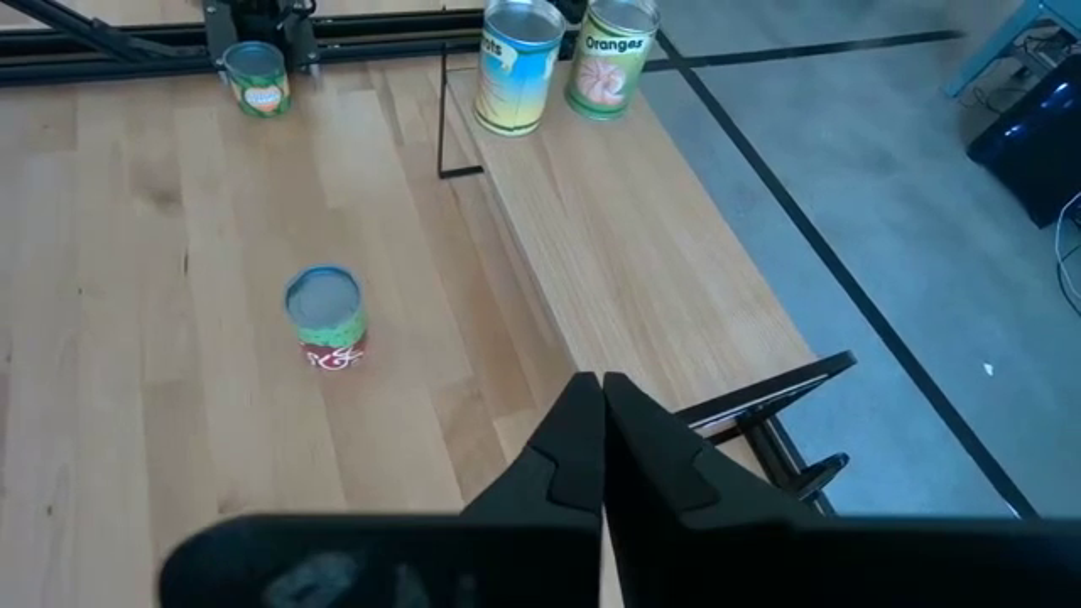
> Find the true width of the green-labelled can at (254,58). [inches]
2.5 in.
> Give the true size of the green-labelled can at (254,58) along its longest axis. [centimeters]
8.7 cm.
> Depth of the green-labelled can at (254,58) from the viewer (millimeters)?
632 mm.
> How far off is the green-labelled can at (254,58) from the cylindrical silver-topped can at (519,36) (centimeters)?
38.1 cm.
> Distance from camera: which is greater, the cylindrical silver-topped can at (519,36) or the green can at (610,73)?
The green can.
